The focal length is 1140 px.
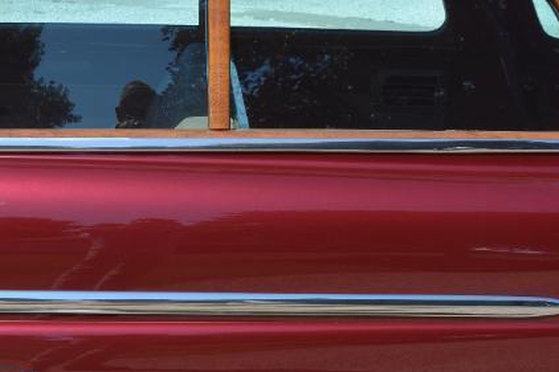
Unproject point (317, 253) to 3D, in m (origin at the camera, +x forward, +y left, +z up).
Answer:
(2.46, -0.08, -0.15)

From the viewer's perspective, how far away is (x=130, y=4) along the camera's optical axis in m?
2.92

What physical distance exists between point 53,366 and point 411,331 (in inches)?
31.1

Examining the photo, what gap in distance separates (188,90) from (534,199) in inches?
31.7

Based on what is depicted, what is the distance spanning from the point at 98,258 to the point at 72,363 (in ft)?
0.81

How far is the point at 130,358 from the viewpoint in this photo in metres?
2.46

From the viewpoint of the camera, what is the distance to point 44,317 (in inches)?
95.9

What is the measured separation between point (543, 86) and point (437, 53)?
0.34 meters

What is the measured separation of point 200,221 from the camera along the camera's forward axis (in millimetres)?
2427

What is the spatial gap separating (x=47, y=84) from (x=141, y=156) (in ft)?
1.04

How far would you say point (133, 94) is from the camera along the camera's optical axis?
2611 mm

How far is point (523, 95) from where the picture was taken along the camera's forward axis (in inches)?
106

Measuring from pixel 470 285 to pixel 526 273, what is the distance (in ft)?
0.40

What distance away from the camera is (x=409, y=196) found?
250cm

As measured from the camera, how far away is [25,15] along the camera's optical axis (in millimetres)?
2984

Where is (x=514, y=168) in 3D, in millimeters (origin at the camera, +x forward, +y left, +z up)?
(2580, -522, 37)

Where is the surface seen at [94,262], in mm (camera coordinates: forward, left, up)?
(2411, 395, -164)

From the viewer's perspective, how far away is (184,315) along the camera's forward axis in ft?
8.06
